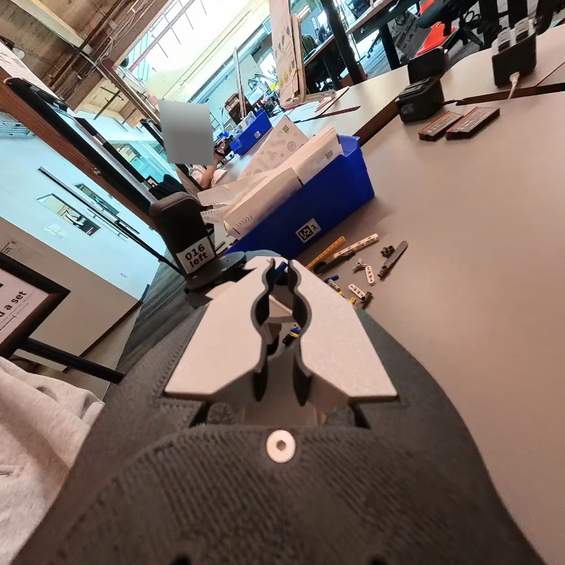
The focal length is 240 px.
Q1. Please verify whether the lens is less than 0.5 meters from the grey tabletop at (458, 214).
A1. Yes.

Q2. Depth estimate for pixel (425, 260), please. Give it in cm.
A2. 27.7 centimeters.

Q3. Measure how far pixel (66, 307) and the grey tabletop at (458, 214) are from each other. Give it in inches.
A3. 180.2 inches.

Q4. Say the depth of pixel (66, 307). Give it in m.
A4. 3.406 meters.

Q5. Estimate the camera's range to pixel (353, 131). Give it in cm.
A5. 60.4 centimeters.

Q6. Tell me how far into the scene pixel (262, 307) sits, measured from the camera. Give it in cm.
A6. 10.2 centimeters.

